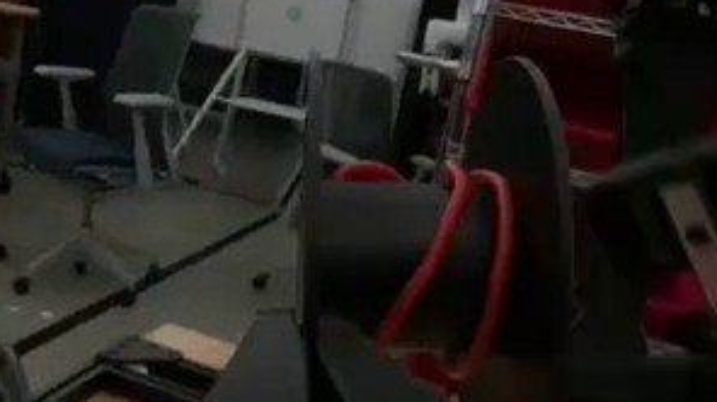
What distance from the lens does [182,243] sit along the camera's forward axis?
143.35 inches

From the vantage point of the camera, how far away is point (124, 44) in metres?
3.042

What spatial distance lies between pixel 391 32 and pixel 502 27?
299.9 centimetres

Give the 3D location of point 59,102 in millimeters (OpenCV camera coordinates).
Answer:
(-1271, -419, 3198)

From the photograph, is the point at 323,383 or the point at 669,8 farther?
the point at 669,8

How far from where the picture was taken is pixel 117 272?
3000 mm

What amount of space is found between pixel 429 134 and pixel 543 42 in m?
1.655

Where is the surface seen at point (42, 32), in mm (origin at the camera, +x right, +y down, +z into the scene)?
(-1568, -839, 3726)

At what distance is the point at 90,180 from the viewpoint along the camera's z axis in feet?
9.375

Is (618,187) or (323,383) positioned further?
(618,187)

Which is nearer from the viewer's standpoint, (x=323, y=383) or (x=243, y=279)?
(x=323, y=383)

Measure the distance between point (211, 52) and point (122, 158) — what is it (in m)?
2.300

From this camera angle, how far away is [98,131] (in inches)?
123.90

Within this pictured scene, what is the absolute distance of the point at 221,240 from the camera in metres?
3.865

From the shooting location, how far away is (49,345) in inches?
93.63

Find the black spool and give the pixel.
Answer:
(398, 260)

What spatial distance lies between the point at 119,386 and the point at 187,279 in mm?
2676

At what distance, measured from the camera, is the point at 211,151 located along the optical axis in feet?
16.408
